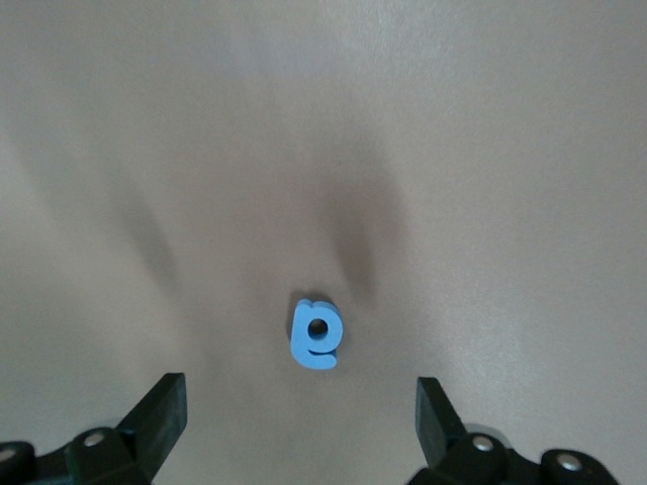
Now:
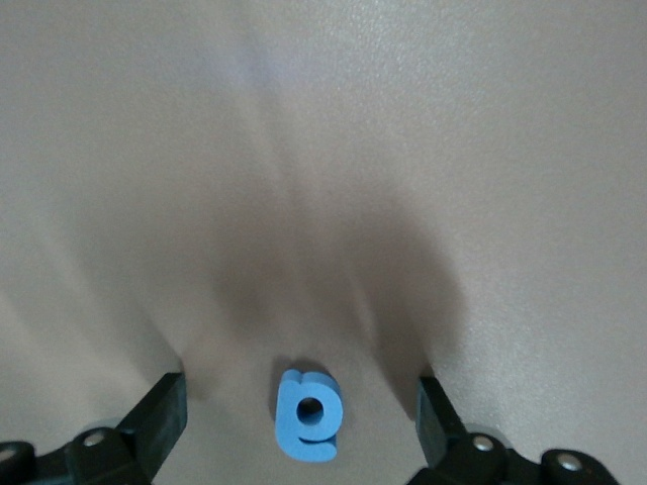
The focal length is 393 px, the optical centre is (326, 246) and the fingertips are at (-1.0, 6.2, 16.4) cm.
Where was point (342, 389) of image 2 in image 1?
[343, 315]
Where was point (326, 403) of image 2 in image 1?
[331, 324]
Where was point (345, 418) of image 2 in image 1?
[344, 337]
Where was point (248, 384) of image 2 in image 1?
[269, 310]
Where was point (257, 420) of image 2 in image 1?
[276, 338]
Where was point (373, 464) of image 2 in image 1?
[364, 376]
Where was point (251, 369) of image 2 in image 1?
[272, 299]
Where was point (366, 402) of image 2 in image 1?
[361, 326]
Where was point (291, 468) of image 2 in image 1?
[302, 374]
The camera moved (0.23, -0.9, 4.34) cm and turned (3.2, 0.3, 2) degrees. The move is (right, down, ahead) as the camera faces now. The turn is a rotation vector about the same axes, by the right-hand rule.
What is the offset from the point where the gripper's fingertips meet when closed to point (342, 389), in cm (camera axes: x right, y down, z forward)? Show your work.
In image 1: (343, 315)
Lens distortion: small
With the camera's turn undone = (343, 315) rotated by (-3.2, -0.3, -2) degrees = (344, 337)
Parallax in y = 337 - 389 = -52 px
Pixels from centre = 337 - 246 = 91 px
Depth = (focal length * move down - pixels from centre * move ahead) / parallax = (393 * (-0.9) - 91 * 4.34) / (-52) = (-353.7 - 394.94) / (-52) = -748.64 / (-52) = 14.4 cm
Right of the camera = (x - centre x) * depth / focal length = (342 - 326) * 14.4 / 393 = 0.6 cm
Down from the camera = (y - centre y) * depth / focal length = (389 - 246) * 14.4 / 393 = 5.2 cm
From the fingertips = (right, down, depth) - fingertips = (0.6, 5.2, 14.4) - (-1.0, 6.2, 16.4) = (1.6, -1.0, -2.0) cm
Between the fingers? maybe
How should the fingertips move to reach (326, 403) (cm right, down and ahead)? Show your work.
In image 1: (331, 324)
Lens distortion: small
With the camera's turn undone = (331, 324) rotated by (-3.2, -0.3, -2) degrees = (332, 347)
Parallax in y = 347 - 403 = -56 px
Pixels from centre = 347 - 246 = 101 px
Depth = (focal length * move down - pixels from centre * move ahead) / parallax = (393 * (-0.9) - 101 * 4.34) / (-56) = (-353.7 - 438.34) / (-56) = -792.04 / (-56) = 14.1 cm
Right of the camera = (x - centre x) * depth / focal length = (326 - 326) * 14.1 / 393 = 0.0 cm
Down from the camera = (y - centre y) * depth / focal length = (403 - 246) * 14.1 / 393 = 5.6 cm
From the fingertips = (right, down, depth) - fingertips = (0.0, 5.6, 14.1) - (-1.0, 6.2, 16.4) = (1.0, -0.6, -2.3) cm
Between the fingers? yes
